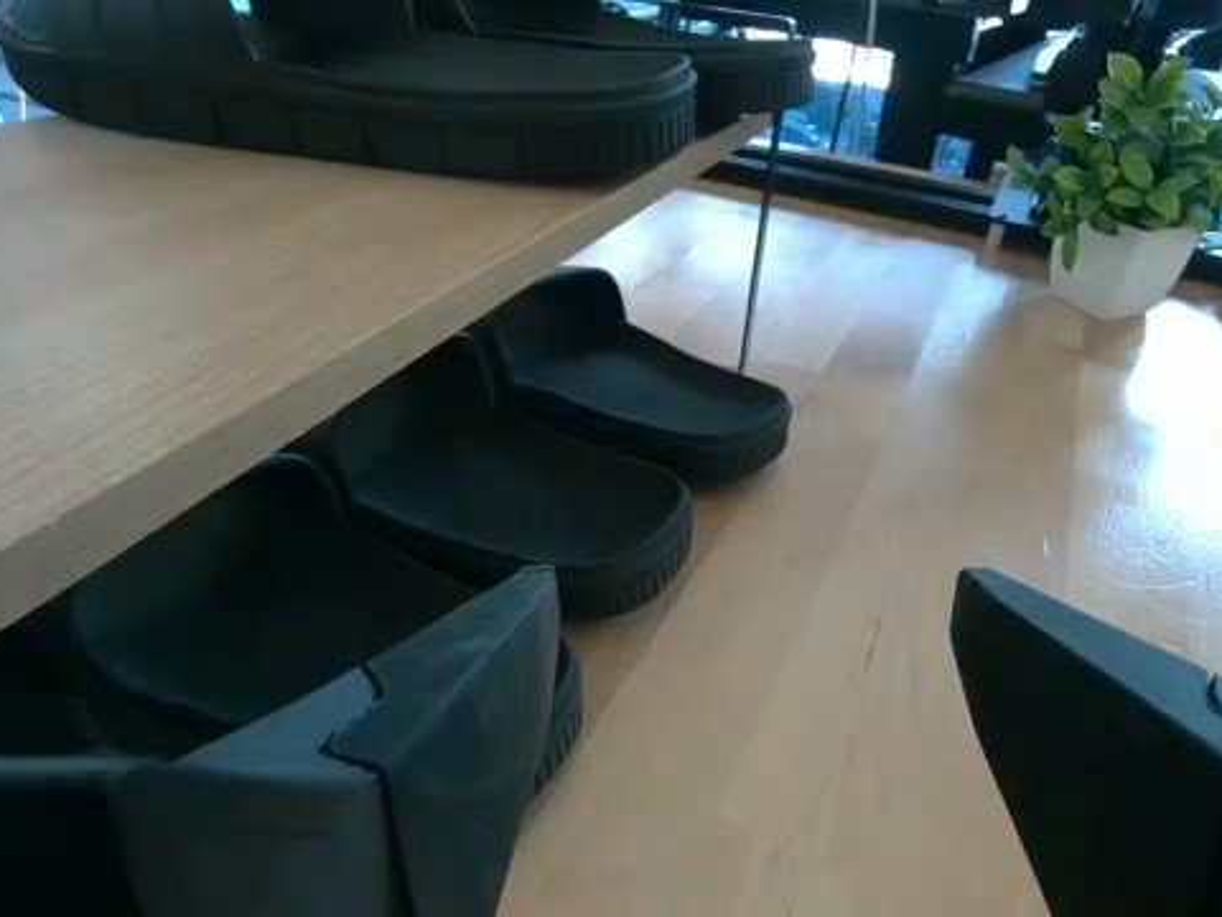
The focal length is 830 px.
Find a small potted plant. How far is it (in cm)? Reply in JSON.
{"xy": [1149, 154], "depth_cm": 51.2}
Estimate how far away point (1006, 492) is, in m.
0.405
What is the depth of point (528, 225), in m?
0.228
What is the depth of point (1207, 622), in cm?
34.1
